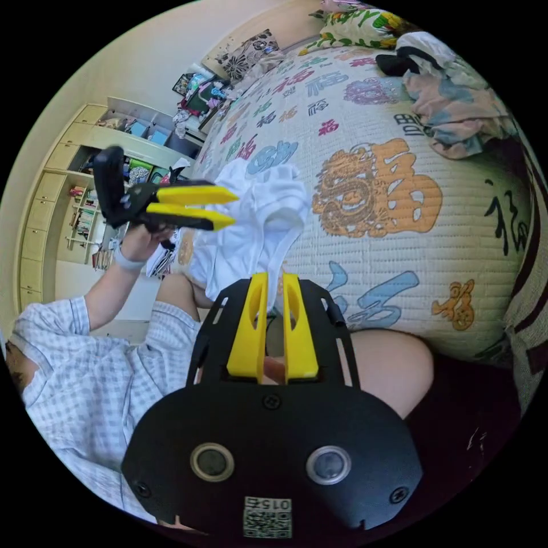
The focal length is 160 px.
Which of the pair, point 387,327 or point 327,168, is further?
point 327,168

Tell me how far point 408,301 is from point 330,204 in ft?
0.527

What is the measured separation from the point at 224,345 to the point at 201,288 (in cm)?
60.0

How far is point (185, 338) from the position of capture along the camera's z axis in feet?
1.353

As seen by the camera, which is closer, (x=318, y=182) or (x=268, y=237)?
(x=318, y=182)

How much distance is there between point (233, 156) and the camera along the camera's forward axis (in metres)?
0.445

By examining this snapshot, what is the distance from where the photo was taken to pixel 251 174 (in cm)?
34.4

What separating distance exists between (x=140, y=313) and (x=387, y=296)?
10.500ft

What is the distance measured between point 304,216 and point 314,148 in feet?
0.472

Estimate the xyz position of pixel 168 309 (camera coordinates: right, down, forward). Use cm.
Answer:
(-36.2, 10.8, 46.7)

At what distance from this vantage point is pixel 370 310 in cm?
16.2

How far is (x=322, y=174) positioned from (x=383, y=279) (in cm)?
18.3

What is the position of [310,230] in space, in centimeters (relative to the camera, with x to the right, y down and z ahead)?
(5.3, -6.8, 22.4)

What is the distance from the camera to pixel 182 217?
0.543 ft

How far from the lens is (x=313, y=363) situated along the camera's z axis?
0.199 feet

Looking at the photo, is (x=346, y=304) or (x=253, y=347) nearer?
(x=253, y=347)

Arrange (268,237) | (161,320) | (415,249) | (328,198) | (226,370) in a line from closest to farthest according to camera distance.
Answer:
(226,370)
(415,249)
(328,198)
(268,237)
(161,320)

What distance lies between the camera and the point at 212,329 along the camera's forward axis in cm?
7.5

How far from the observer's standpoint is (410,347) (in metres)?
0.127

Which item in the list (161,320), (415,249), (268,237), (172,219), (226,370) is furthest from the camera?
(161,320)

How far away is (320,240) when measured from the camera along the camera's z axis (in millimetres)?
212

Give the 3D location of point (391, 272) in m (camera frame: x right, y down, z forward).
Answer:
(0.126, -0.006, 0.146)

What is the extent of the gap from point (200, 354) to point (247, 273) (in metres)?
0.237
